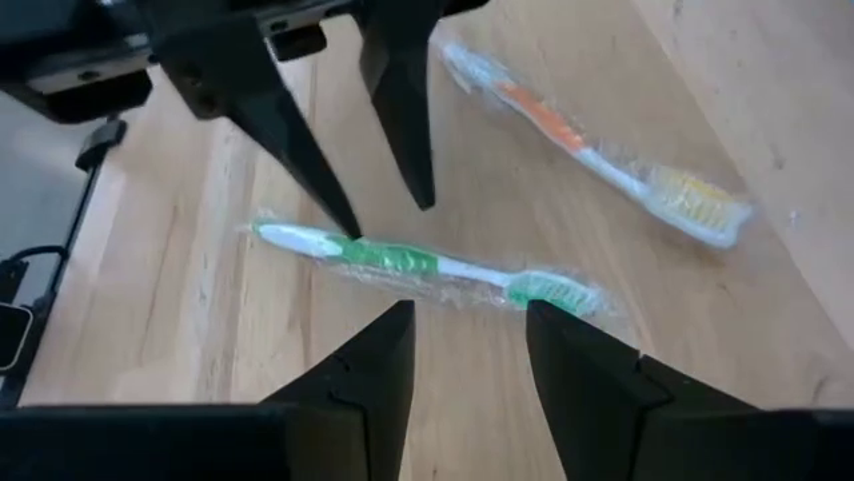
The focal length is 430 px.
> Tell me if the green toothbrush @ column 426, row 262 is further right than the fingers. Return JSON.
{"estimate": false}
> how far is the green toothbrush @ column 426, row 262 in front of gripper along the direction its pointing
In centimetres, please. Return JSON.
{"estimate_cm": 7.6}
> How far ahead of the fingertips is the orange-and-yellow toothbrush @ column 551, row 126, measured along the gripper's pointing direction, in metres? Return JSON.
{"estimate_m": 0.103}
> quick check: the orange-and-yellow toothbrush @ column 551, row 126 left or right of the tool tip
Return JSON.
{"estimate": "right"}
